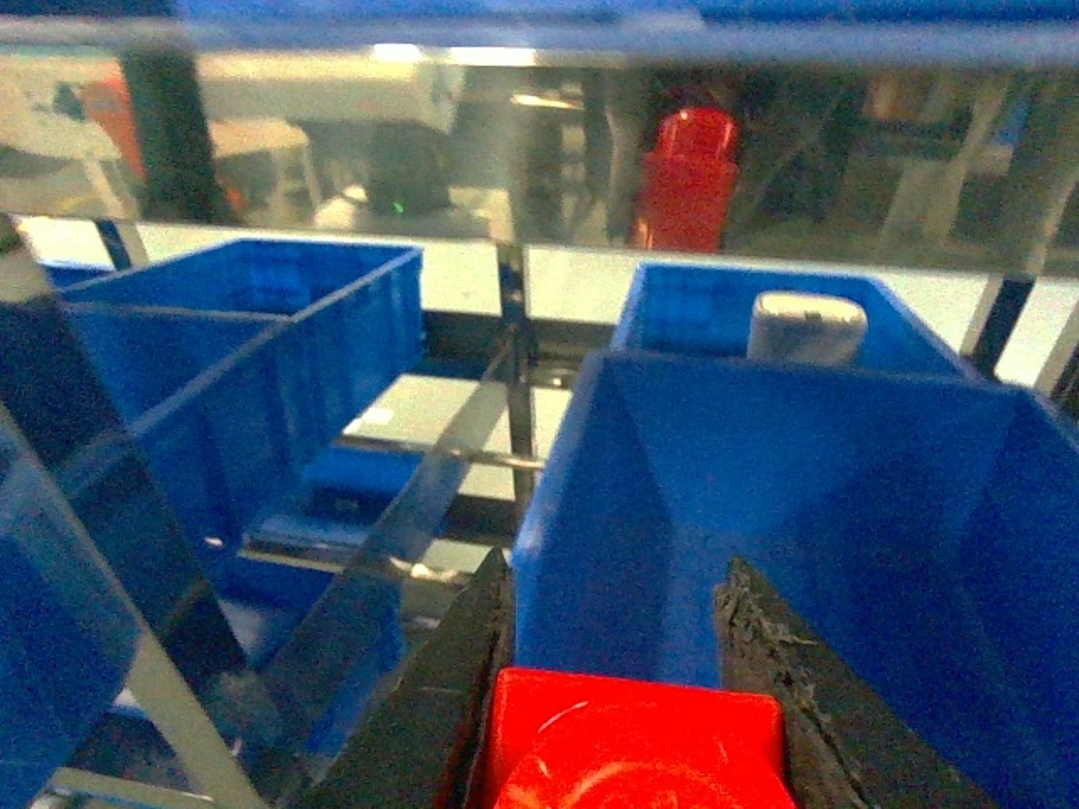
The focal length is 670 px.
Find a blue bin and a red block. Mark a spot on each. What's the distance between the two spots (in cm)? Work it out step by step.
Blue bin: at (975, 523), depth ≈ 56.7 cm
Red block: at (582, 742), depth ≈ 6.9 cm
Difference across the image ≈ 36.2 cm
Depth difference = 56.7 - 6.9 = 49.8 cm
Distance = √(difference across the image² + depth difference²) = √(36.2² + 49.8²) = 61.6 cm
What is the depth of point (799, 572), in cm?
58.8
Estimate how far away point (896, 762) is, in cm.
6.3
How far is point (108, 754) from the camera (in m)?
0.439
